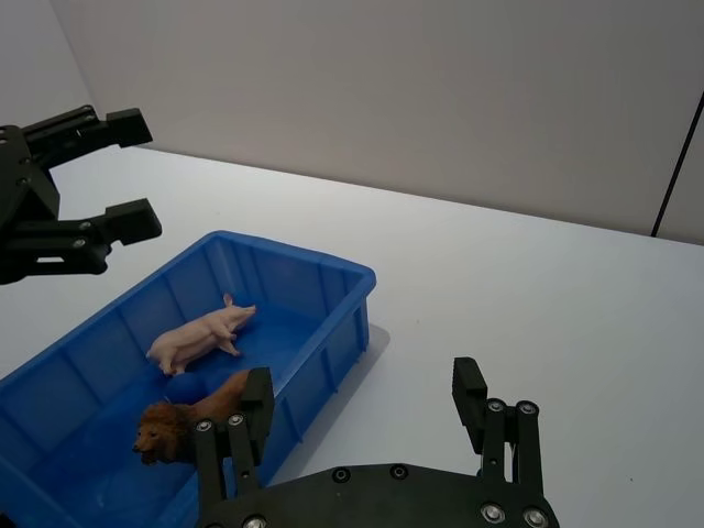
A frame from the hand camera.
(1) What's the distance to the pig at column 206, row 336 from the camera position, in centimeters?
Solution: 36.6
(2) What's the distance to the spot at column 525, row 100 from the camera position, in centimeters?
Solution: 44.4
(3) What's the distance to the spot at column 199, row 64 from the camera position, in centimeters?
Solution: 64.4
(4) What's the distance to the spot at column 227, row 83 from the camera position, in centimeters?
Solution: 63.7
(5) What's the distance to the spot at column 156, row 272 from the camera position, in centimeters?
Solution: 36.5
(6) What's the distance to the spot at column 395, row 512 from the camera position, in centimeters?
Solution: 10.3
